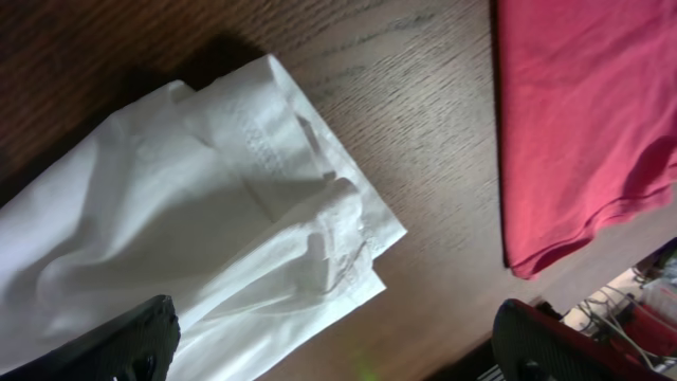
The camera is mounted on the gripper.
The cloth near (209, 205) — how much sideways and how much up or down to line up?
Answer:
Left: 4.9 cm, up: 1.0 cm.
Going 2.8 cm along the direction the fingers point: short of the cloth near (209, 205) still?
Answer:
Yes.
